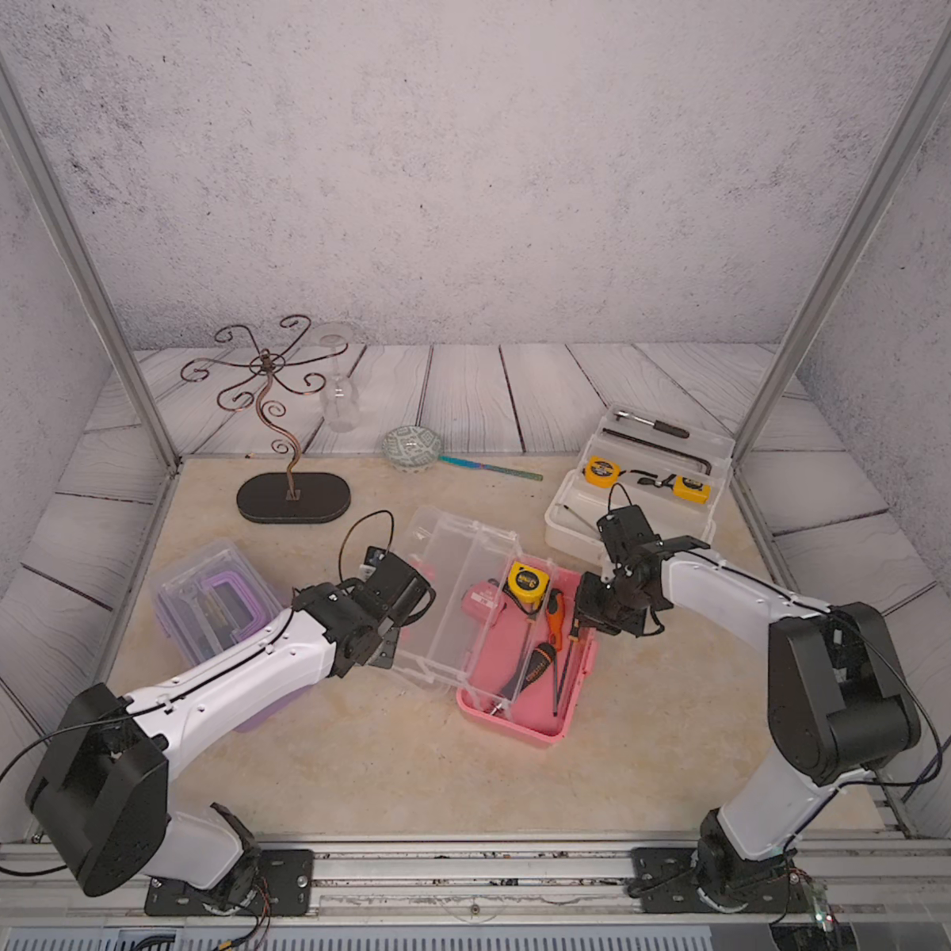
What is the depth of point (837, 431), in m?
0.980
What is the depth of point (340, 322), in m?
1.044
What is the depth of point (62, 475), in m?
0.909
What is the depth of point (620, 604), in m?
0.798
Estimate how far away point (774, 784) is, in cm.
56.5
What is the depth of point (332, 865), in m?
0.769
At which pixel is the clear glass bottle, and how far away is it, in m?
(341, 402), 1.070 m
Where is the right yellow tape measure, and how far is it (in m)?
(701, 495), 1.039 m
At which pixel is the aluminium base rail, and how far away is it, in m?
(918, 892), 0.734 m
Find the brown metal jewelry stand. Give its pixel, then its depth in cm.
(293, 497), 114.4 cm
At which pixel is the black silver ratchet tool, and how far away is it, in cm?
(619, 414), 113.8 cm
